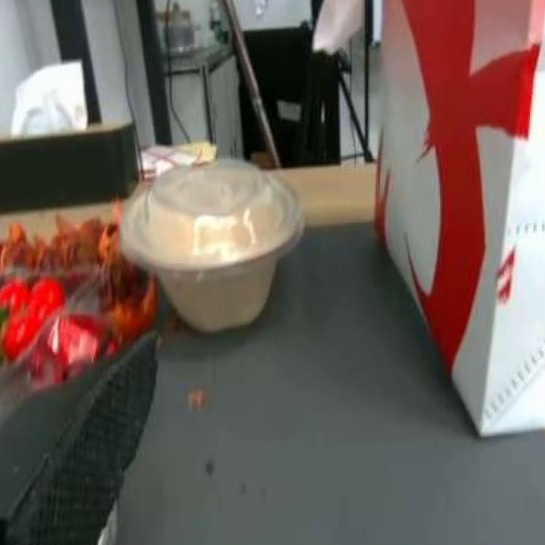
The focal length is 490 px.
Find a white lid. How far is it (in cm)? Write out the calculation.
Position in the image: (219, 215)
Opposite edges: (121, 230), (297, 202)
Apparent size = sqrt((297 - 121)^2 + (230 - 202)^2) = 178 px
Actual size: about 14.1 cm
Distance from the camera = focal length * actual size / apparent size = 490 * 14.1 / 178 = 38.8 cm
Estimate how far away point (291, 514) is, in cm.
25.2
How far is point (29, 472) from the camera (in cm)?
7.8
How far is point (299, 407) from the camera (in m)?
0.318
